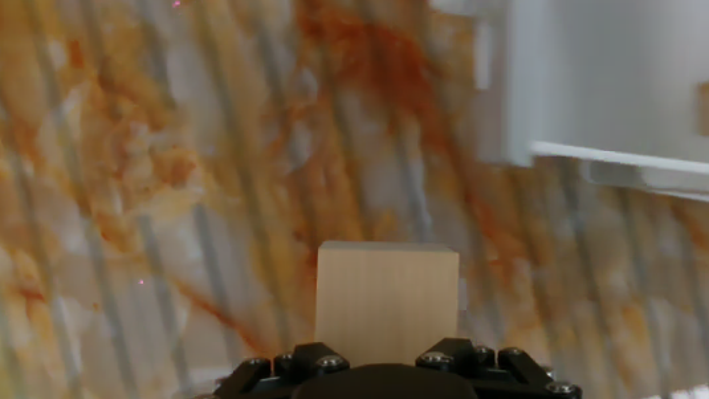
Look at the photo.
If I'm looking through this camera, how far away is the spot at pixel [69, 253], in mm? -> 456
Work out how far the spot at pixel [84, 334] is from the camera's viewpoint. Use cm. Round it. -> 46
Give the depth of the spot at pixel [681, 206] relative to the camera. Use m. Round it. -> 0.46
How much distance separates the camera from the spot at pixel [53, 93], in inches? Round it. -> 18
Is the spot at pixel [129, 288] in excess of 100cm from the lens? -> No.
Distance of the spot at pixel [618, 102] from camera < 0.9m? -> Yes.
